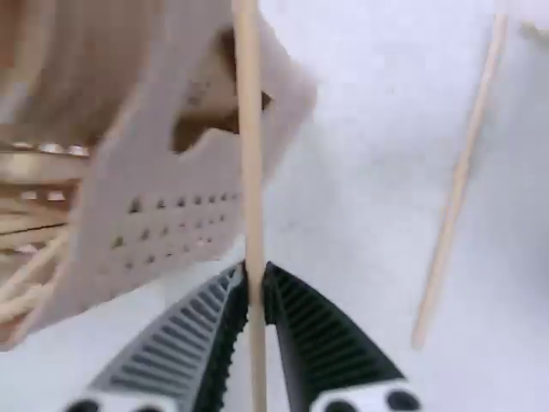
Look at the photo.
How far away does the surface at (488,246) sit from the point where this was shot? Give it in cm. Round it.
Roughly 25 cm.
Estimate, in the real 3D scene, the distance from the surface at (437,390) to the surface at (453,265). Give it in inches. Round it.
Straight line: 4 in.
